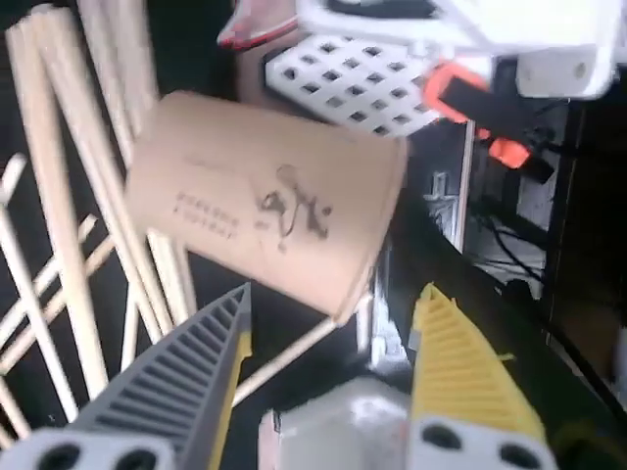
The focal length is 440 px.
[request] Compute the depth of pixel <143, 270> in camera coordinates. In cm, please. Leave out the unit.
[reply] 22.7
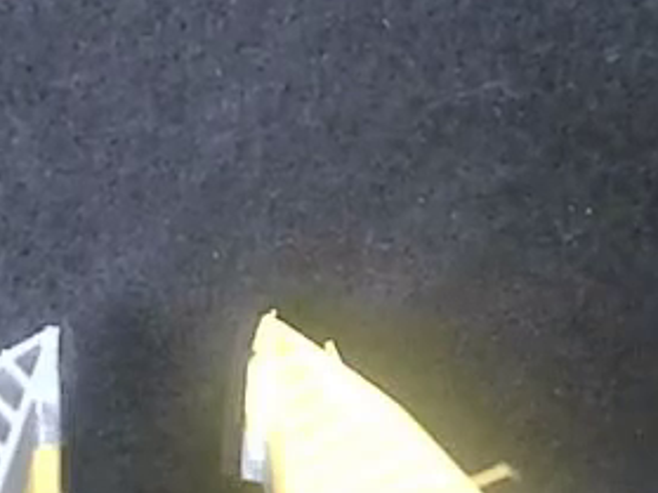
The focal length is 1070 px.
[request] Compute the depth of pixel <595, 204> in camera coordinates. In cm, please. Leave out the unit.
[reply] 14.6
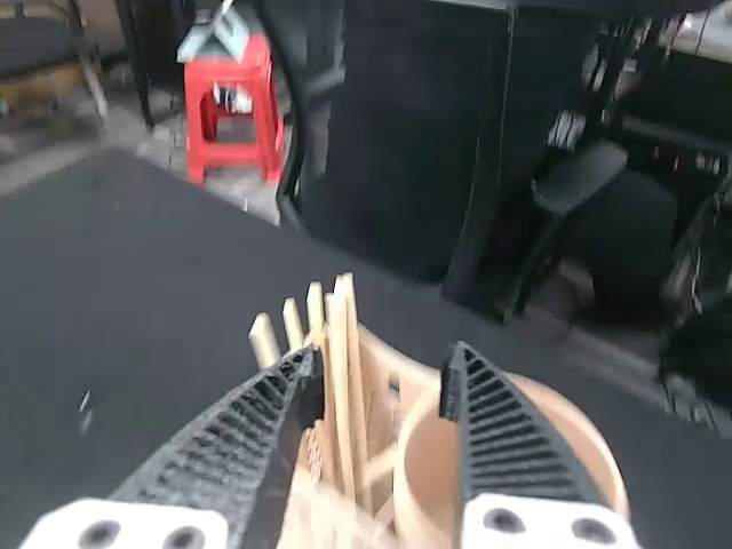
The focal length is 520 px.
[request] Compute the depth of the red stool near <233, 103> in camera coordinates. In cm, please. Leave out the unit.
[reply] 137.5
